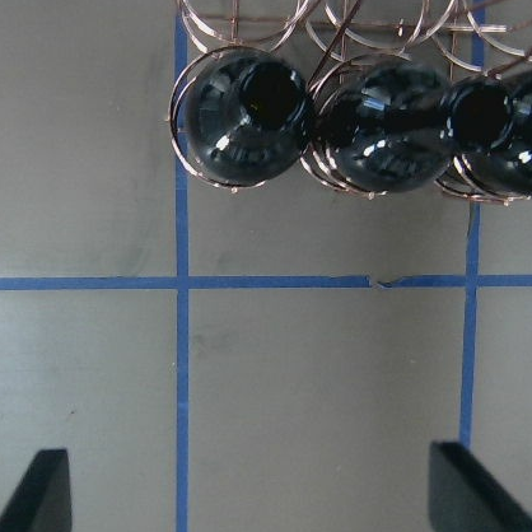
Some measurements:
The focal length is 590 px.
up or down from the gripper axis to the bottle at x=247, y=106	up
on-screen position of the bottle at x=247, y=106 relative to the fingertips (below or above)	above
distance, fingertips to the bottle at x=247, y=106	12.7 centimeters
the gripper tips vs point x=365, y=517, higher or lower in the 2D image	higher
